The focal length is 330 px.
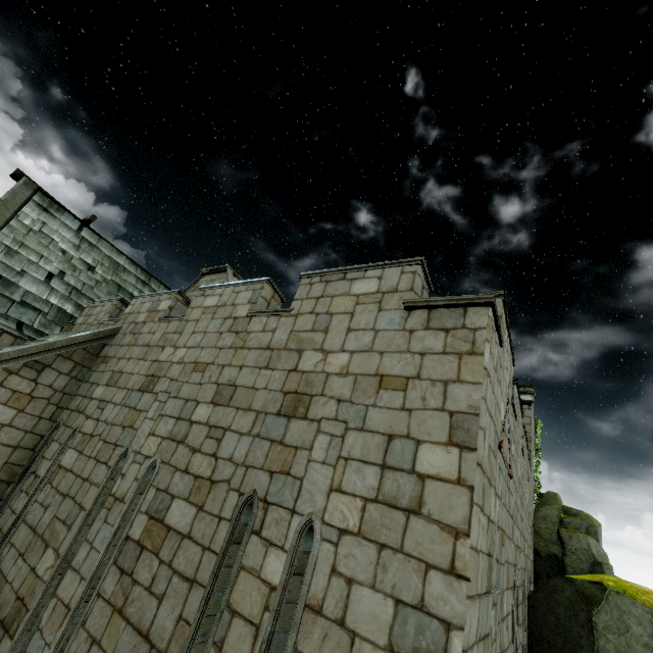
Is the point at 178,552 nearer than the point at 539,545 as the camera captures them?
Yes

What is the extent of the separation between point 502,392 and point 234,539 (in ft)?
14.1

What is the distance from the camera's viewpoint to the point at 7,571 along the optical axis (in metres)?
5.72

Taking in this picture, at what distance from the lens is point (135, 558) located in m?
4.56

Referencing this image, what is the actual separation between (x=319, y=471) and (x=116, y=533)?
3606 mm

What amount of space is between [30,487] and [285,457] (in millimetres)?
6461

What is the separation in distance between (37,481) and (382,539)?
7.65 m

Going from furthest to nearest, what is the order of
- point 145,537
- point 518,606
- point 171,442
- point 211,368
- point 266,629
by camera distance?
point 518,606 → point 211,368 → point 171,442 → point 145,537 → point 266,629

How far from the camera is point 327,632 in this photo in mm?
3047

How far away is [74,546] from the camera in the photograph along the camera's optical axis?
534 cm

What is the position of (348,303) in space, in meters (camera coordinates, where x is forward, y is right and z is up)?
(5.29, 0.36, 0.37)

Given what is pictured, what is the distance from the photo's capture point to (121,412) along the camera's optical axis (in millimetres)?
6738

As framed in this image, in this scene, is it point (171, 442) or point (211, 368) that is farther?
point (211, 368)

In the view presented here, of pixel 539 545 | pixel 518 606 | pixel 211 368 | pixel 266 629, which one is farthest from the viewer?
pixel 539 545

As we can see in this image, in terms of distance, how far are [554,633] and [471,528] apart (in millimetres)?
9919

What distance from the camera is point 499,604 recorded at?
171 inches

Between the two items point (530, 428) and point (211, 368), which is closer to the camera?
point (211, 368)

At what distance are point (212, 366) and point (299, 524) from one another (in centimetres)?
337

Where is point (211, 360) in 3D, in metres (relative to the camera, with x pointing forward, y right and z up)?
(6.22, -2.19, -0.65)

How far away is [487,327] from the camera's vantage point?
393cm

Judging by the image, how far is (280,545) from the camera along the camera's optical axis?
3.69 meters

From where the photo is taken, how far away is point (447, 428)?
3520 millimetres

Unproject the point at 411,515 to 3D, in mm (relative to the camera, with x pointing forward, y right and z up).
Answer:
(3234, 844, -1875)
